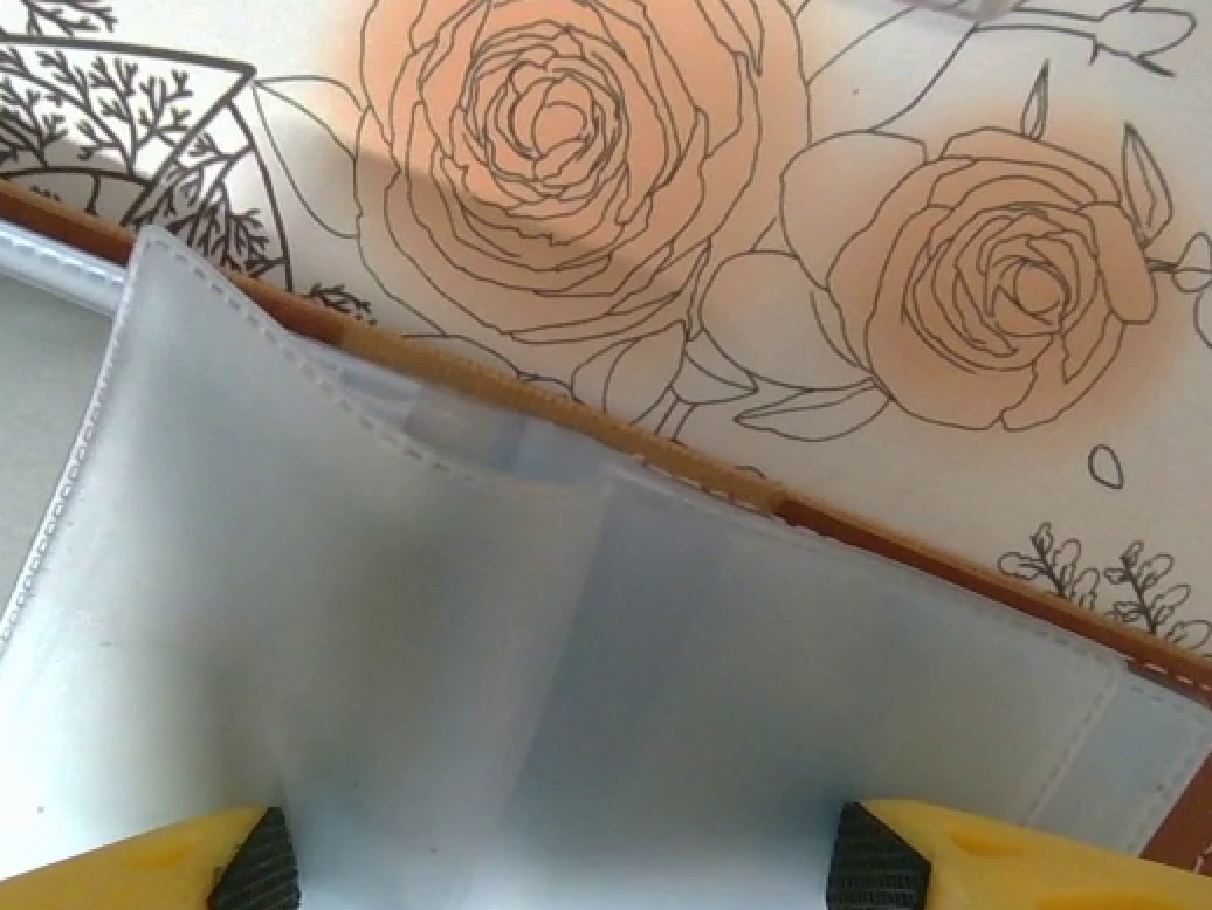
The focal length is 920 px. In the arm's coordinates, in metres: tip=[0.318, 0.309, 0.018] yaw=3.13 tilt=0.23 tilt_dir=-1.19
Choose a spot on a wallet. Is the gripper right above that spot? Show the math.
Wallet: at (181, 543)
Spot straight below the gripper: (570, 845)
Offset right in the image ≈ -0.035 m
Offset up in the image ≈ 0.033 m
Image right, in the arm's axes = (cos(yaw), sin(yaw)) = (cos(3.13), sin(3.13)) = (-1.000, 0.012)
Image up, in the arm's axes = (-sin(yaw), cos(yaw)) = (-0.012, -1.000)
Move = offset right × image right + offset up × image up = -0.035 × (-1.000, 0.012) + 0.033 × (-0.012, -1.000) = (0.035, -0.033) m
Target = tip + move = (0.318, 0.309) + (0.035, -0.033) = (0.353, 0.276) m
Distance to move = √(0.035² + (-0.033)²) = 0.048 m
Lined up (within 0.02 m)? 0.048 ≥ 0.02, so no
